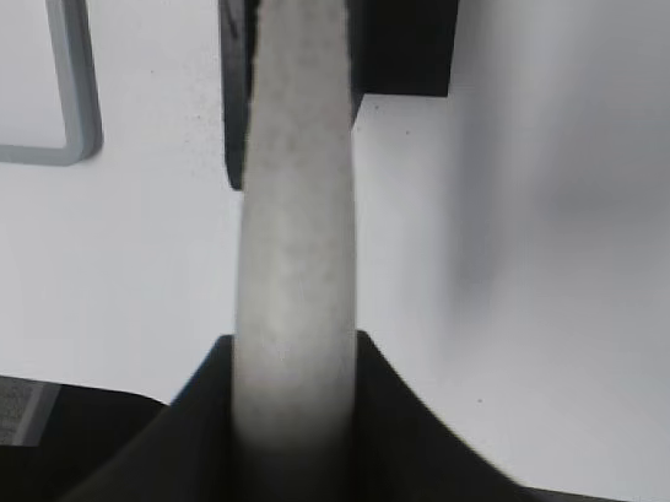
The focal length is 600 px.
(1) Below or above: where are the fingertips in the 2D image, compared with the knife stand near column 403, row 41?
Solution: below
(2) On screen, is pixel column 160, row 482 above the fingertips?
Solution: no
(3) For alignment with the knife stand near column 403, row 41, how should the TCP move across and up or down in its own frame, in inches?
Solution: 1.6 right, 2.2 up
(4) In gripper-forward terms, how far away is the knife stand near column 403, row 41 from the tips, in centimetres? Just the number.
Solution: 12.0
